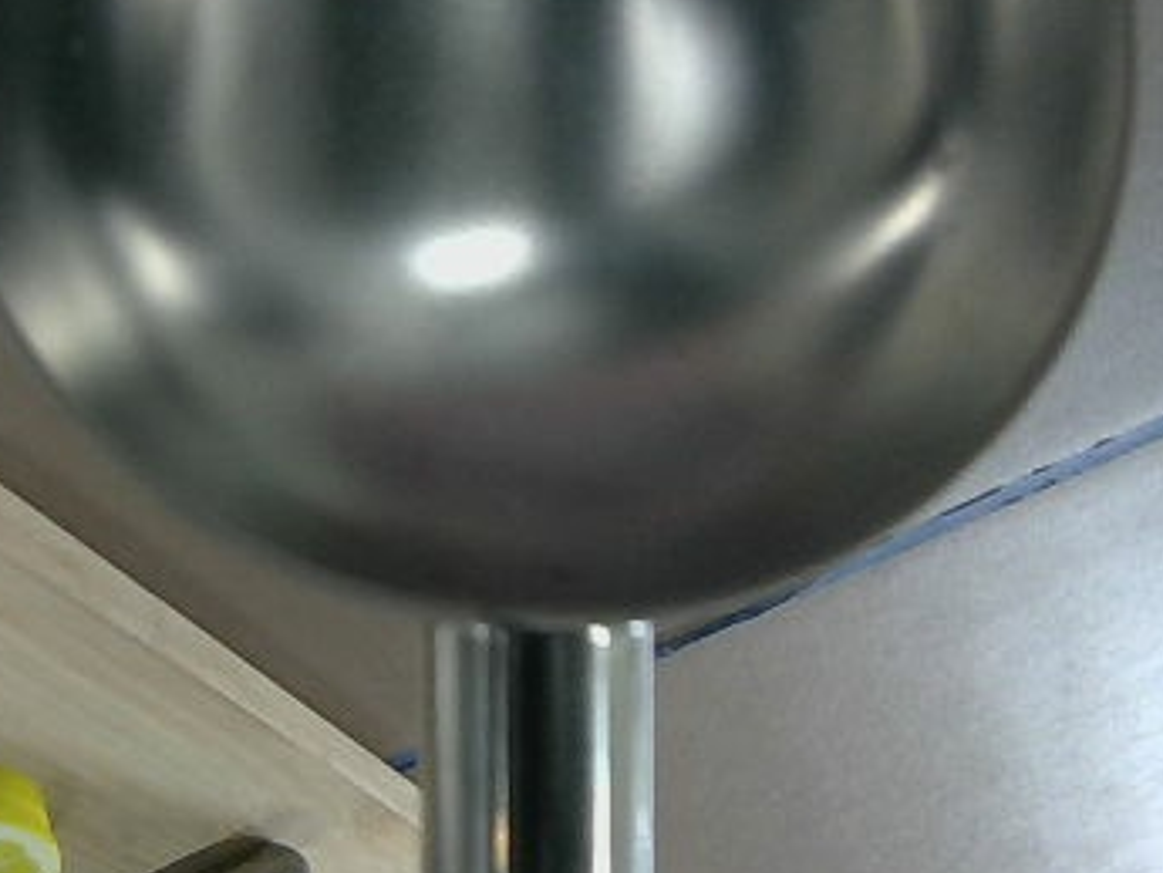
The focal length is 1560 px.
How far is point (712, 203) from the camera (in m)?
0.098
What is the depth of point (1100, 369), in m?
0.412
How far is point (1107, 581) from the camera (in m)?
0.493
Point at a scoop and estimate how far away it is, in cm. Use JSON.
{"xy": [527, 8], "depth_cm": 9.5}
